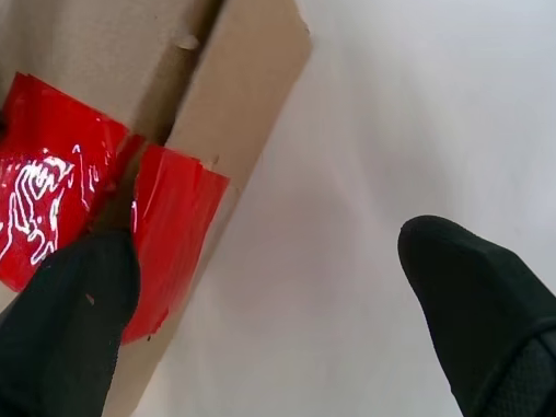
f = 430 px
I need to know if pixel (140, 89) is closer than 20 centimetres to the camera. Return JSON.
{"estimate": true}
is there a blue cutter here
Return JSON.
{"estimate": false}
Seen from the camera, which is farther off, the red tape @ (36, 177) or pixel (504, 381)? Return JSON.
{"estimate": "red tape @ (36, 177)"}
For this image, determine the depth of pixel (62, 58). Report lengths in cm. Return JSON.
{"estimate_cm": 10}
